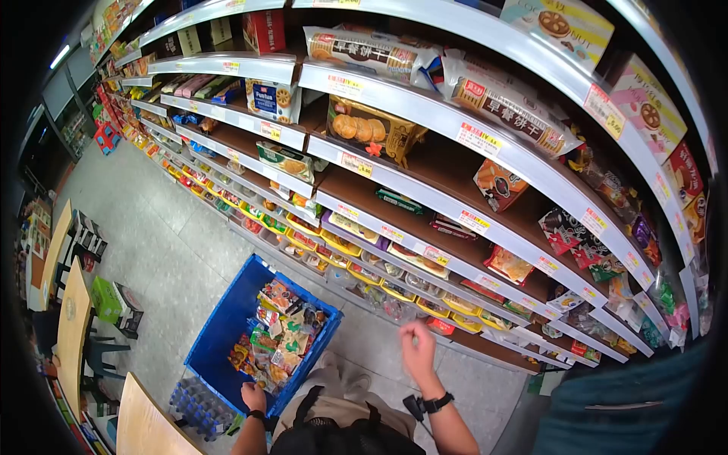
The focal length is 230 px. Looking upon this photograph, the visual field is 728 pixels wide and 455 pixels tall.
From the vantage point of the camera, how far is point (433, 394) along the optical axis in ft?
1.267

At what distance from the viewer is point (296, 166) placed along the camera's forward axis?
1.984 feet

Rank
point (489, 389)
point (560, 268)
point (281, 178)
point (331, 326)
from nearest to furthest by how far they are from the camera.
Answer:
point (560, 268) → point (281, 178) → point (331, 326) → point (489, 389)

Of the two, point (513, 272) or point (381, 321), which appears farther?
point (381, 321)

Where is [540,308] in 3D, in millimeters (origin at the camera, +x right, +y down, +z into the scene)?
(542, 239, 563)

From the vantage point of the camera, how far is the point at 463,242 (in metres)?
0.602

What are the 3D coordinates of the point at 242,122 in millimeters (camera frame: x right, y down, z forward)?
(-336, -293, 509)

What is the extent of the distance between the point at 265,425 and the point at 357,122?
0.784m

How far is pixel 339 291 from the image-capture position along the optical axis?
145.2cm

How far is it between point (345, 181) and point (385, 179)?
21.5cm

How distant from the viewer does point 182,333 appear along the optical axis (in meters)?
1.283

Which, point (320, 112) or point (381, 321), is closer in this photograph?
point (320, 112)

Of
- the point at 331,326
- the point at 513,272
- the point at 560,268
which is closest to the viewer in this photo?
the point at 560,268

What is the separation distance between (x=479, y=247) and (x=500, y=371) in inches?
58.16

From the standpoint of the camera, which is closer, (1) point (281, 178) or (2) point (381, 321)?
(1) point (281, 178)

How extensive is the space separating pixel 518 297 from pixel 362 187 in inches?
22.13

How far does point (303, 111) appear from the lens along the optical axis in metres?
0.484

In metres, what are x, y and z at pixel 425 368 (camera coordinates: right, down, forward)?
(0.116, 0.278, 0.412)

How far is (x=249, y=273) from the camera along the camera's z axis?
851mm

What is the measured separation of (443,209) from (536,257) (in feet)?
0.795

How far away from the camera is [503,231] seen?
0.415 metres

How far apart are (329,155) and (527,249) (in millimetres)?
468

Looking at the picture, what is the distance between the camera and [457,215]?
43.5cm
